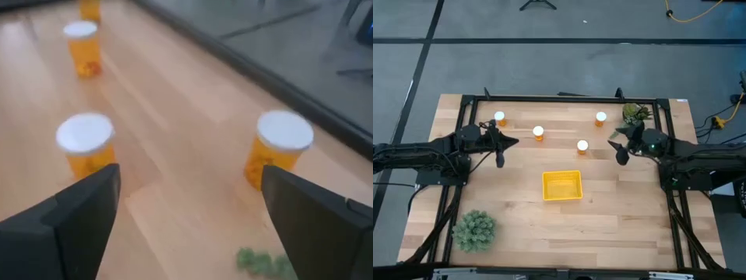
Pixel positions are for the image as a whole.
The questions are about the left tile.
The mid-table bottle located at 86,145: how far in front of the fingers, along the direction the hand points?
0.085 m
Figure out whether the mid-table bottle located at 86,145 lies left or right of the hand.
left
